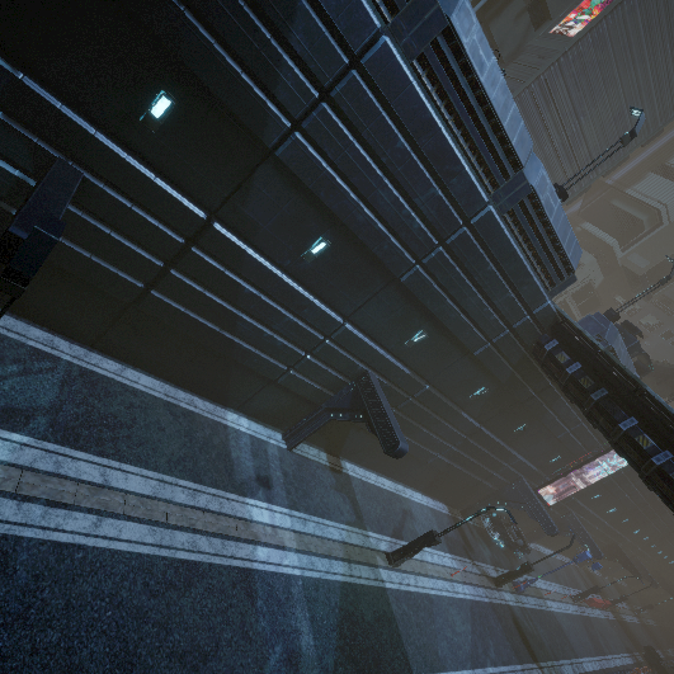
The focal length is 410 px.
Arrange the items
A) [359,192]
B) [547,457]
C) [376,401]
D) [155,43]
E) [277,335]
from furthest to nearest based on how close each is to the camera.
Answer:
1. [547,457]
2. [376,401]
3. [277,335]
4. [359,192]
5. [155,43]

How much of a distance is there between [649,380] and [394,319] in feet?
111

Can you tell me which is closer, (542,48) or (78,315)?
(78,315)

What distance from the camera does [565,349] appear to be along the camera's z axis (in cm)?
1765

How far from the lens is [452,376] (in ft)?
61.7

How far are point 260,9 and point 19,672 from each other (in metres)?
13.1

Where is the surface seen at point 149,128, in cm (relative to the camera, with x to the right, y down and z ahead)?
(-435, -481, 893)

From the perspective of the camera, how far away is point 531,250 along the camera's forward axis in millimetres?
15396

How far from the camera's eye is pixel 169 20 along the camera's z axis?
7.65 meters

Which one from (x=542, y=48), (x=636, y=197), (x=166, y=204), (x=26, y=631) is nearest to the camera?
(x=26, y=631)

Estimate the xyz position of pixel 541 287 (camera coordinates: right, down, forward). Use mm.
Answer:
(7802, -1936, 16171)

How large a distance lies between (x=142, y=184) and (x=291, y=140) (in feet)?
12.5

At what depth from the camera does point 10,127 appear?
7.98m

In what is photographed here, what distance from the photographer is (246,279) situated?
40.6 feet

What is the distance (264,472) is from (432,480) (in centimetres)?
1375

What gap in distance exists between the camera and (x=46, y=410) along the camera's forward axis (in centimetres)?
1002

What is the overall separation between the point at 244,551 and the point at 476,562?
63.2ft

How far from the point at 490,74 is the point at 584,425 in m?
21.8

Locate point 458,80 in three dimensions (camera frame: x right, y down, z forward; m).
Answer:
(3.11, -6.63, 10.51)

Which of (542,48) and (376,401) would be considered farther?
(542,48)

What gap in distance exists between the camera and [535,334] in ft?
59.0

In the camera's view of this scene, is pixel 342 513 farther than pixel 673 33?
No

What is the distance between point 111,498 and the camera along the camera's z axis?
999 cm
